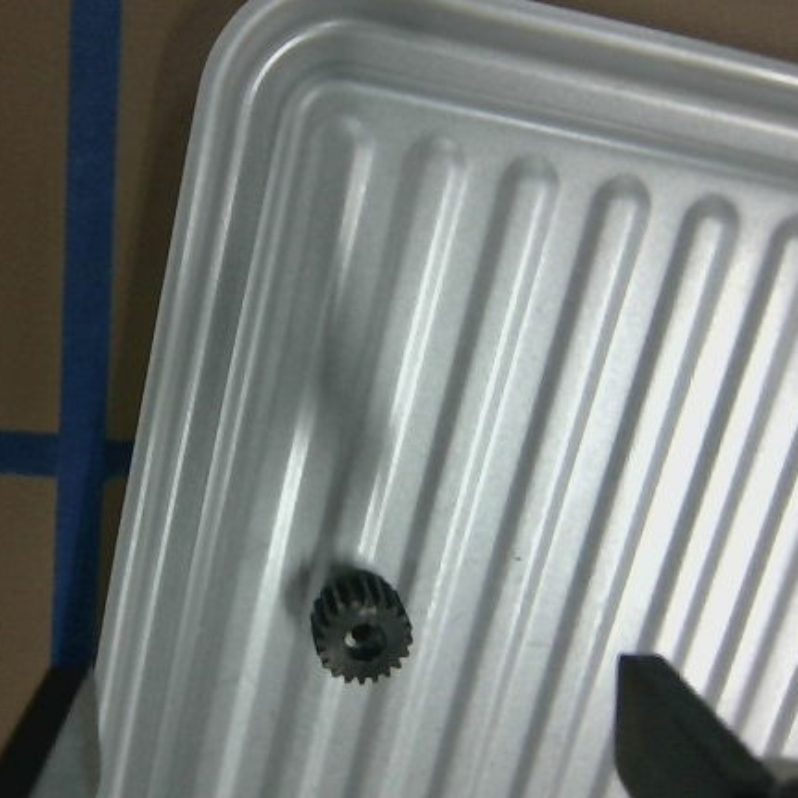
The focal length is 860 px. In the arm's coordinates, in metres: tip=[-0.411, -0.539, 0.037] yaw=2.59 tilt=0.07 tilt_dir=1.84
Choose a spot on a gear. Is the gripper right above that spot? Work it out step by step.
Gear: pixel (360, 617)
Spot straight below the gripper: (337, 622)
Gap right in the image ≈ 0.004 m
Gap up in the image ≈ 0.000 m
Image right, in the arm's axes = (cos(yaw), sin(yaw)) = (cos(2.59), sin(2.59)) = (-0.852, 0.524)
Image up, in the arm's axes = (-sin(yaw), cos(yaw)) = (-0.524, -0.852)
Move = gap right · image right + gap up · image up = 0.004 · (-0.852, 0.524) + 0.000 · (-0.524, -0.852) = (-0.003, 0.002) m
Target = tip + move = (-0.411, -0.539) + (-0.003, 0.002) = (-0.414, -0.537) m
Length of the move = √((-0.003)² + 0.002²) = 0.004 m
Lined up (within 0.02 m)? 0.004 < 0.02, so yes
